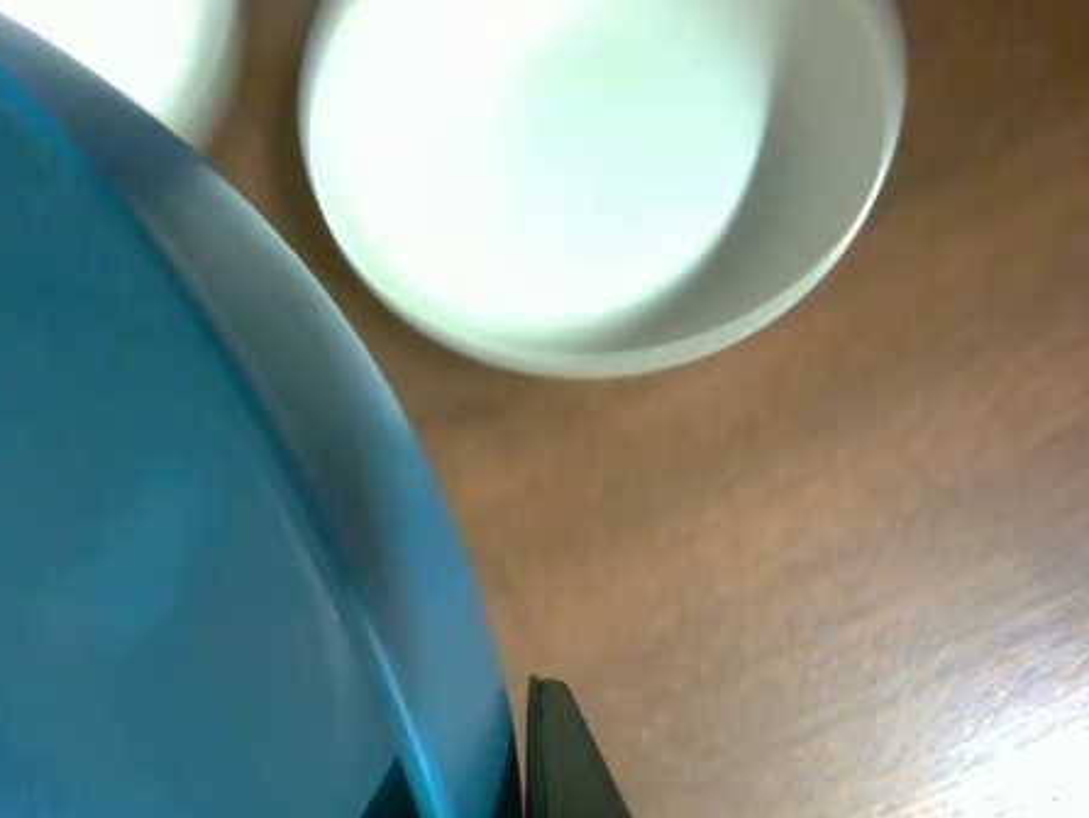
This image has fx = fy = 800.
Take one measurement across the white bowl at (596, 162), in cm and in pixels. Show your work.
True size ≈ 19.3 cm
Opposite edges: (313, 189), (877, 189)
Apparent size = 877 - 313 = 564 px
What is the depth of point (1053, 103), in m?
0.298
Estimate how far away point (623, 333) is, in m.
0.298
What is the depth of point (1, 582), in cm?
14.2
